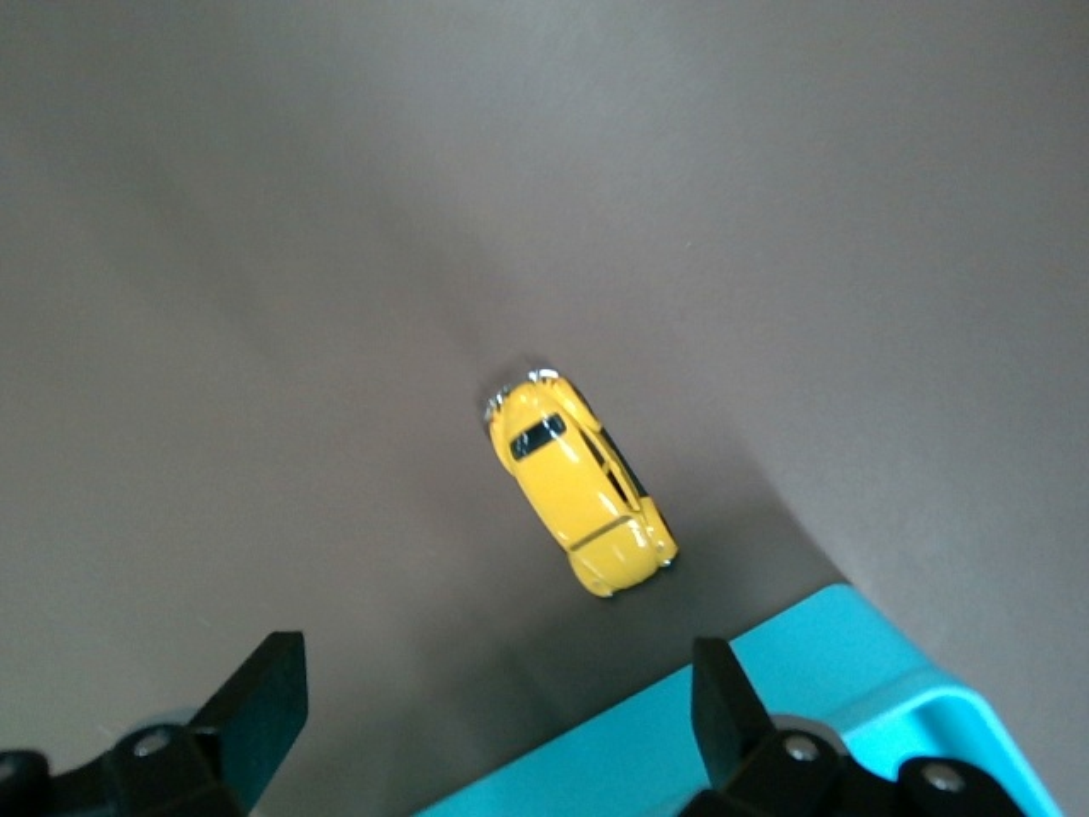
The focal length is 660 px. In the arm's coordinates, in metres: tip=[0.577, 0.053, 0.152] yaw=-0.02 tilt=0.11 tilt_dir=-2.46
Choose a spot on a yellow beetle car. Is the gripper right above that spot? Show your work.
Yellow beetle car: pixel (550, 441)
Where the gripper would land: (545, 495)
Offset right in the image ≈ 0.003 m
Offset up in the image ≈ 0.023 m
Image right, in the arm's axes = (cos(yaw), sin(yaw)) = (cos(-0.02), sin(-0.02)) = (1.000, -0.020)
Image up, in the arm's axes = (-sin(yaw), cos(yaw)) = (0.020, 1.000)
Move = offset right × image right + offset up × image up = 0.003 × (1.000, -0.020) + 0.023 × (0.020, 1.000) = (0.003, 0.023) m
New position = tip + move = (0.577, 0.053) + (0.003, 0.023) = (0.580, 0.076) m
Distance to move = √(0.003² + 0.023²) = 0.023 m
Lined up (within 0.02 m)? 0.023 ≥ 0.02, so no
